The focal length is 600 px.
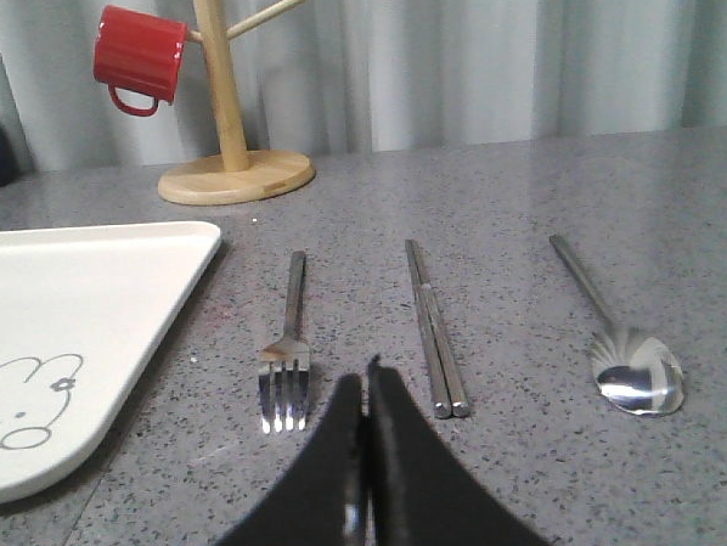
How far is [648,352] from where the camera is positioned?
0.27 metres

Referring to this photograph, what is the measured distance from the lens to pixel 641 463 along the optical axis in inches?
8.85

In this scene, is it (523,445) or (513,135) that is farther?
(513,135)

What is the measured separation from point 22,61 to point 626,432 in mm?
662

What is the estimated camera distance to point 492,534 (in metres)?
0.07

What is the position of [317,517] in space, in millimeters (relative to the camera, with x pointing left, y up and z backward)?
(5, -28, -69)

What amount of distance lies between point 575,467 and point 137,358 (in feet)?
0.64

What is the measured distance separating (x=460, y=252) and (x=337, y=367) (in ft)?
0.48

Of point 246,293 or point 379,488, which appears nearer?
point 379,488

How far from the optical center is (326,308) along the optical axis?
0.35 metres

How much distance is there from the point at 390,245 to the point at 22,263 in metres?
0.27

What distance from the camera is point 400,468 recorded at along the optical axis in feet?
0.26

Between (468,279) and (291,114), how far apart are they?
0.36m

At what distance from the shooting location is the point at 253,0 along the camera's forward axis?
593 mm

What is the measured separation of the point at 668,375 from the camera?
25.8 cm

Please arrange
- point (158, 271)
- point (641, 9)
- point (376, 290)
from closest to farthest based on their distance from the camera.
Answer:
point (376, 290) → point (158, 271) → point (641, 9)

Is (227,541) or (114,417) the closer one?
(227,541)

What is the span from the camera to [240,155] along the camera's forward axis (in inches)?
22.69

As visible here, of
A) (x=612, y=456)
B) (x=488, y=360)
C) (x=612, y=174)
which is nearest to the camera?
(x=612, y=456)

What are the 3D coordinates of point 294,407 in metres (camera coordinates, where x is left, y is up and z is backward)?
(0.030, -0.058, -0.260)

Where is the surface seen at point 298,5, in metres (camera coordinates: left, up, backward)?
(0.065, 0.268, -0.594)

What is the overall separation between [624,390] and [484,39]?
0.45 meters

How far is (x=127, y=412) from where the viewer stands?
0.27 meters
